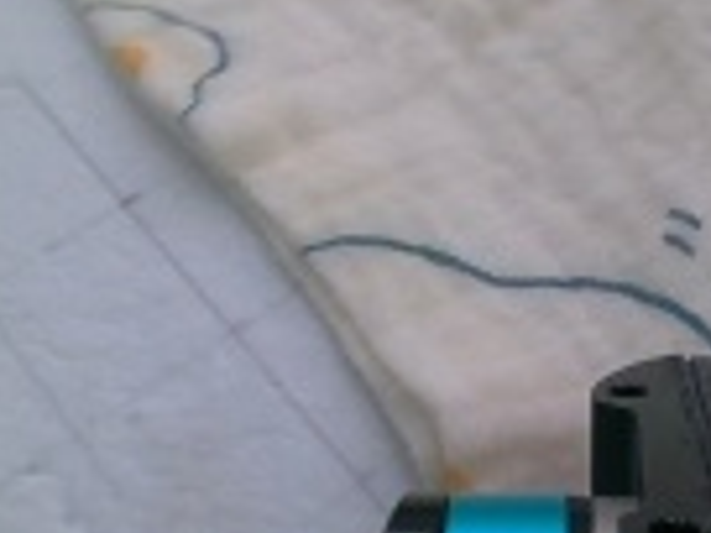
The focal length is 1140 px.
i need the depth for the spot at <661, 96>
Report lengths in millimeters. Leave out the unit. 144
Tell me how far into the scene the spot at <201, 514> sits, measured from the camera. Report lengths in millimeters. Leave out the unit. 119
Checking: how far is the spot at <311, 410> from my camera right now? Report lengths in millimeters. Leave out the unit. 124
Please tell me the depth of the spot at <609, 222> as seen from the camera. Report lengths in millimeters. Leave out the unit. 133
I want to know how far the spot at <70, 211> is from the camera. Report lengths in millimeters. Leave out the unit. 145
